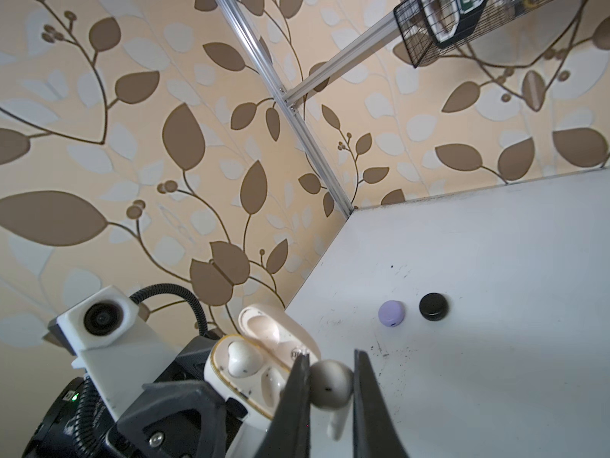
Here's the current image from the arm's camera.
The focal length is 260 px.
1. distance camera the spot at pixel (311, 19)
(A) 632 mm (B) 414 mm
(A)
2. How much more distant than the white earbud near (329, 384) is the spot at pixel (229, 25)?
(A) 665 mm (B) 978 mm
(A)
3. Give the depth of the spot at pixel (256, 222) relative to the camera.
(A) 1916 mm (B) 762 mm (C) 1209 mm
(B)
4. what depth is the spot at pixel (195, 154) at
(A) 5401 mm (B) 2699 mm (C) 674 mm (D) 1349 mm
(C)
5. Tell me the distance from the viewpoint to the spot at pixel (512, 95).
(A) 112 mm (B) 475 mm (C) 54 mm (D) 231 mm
(B)
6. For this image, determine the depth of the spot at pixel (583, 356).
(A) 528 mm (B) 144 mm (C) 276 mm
(C)
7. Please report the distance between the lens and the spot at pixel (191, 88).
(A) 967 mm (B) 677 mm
(B)
